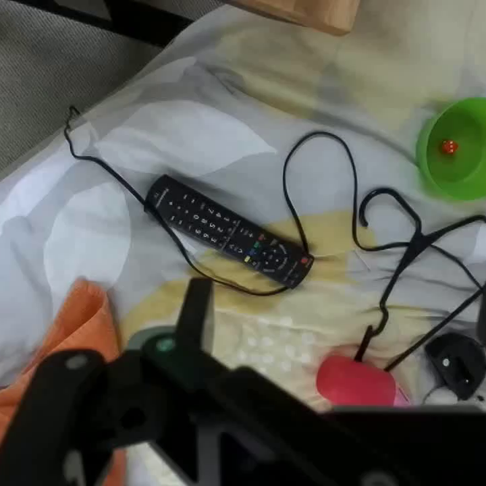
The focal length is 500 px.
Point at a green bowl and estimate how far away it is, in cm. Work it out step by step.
Location: (468, 148)
Opposite edges: (467, 98), (467, 200)
Apparent span = 200 - 98 = 102 px
Actual span ≈ 12.3 cm
Distance = focal length × actual span / apparent span = 500 × 12.3 / 102 = 60.3 cm
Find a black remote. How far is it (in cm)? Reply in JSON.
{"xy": [231, 233], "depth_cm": 57.6}
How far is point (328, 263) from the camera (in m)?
0.63
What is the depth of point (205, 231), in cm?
57.0
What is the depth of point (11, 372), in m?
0.59
